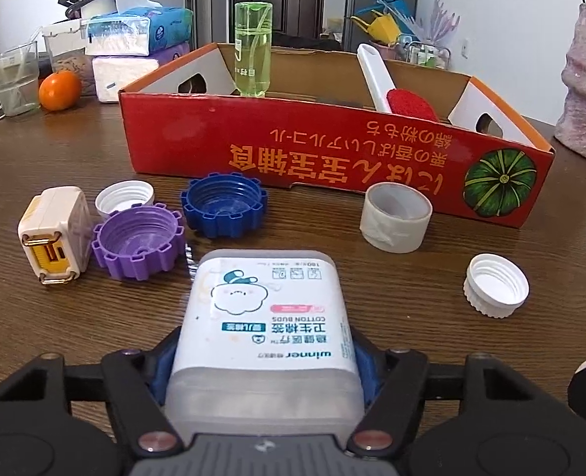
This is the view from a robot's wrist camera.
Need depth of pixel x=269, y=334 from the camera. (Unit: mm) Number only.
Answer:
112
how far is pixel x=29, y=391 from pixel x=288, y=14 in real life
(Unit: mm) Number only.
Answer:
4775
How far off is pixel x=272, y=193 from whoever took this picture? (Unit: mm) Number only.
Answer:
270
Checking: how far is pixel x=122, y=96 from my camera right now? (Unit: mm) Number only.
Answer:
239
